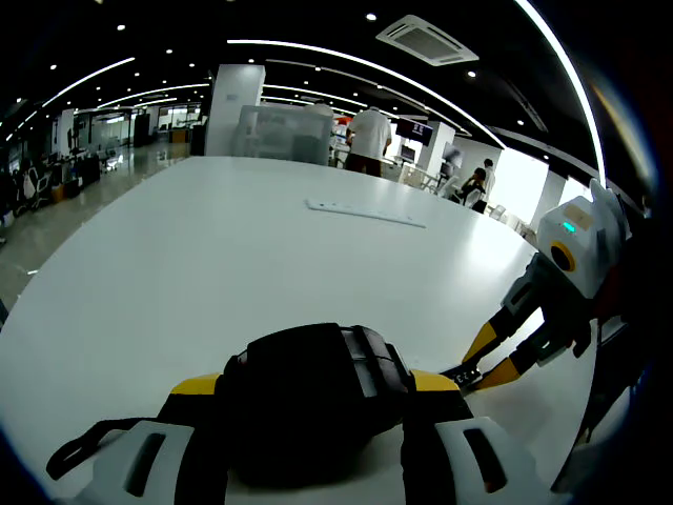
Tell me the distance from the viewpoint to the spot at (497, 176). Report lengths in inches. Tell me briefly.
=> In this image, the depth of the spot at (497, 176) is roughly 169.5in.
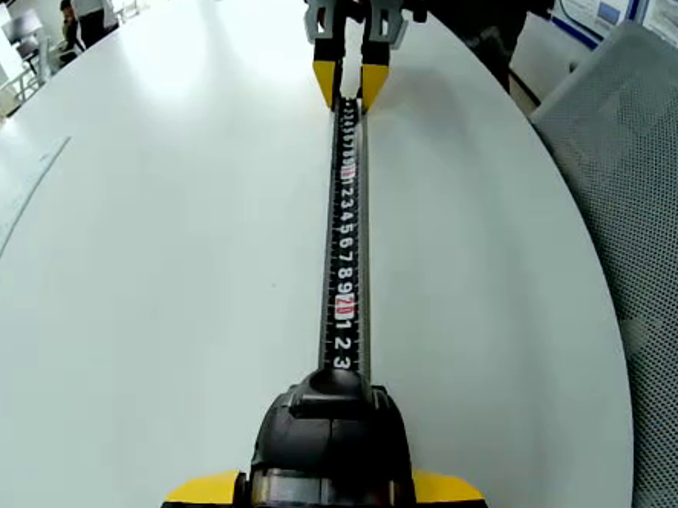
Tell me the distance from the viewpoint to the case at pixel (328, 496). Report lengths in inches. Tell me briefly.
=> In this image, the depth of the case at pixel (328, 496) is roughly 2.3in.
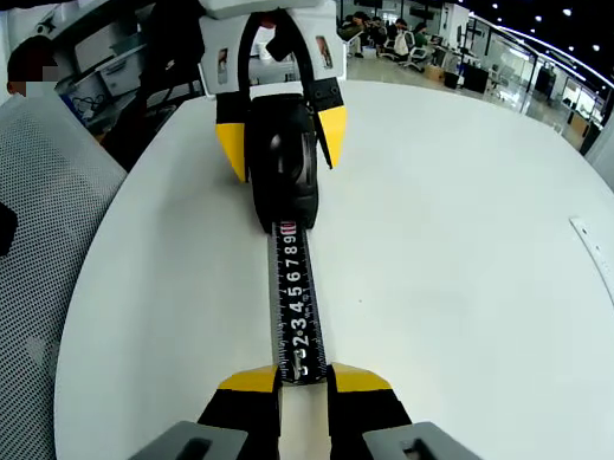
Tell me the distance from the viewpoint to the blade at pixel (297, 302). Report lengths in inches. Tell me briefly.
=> In this image, the depth of the blade at pixel (297, 302) is roughly 5.3in.
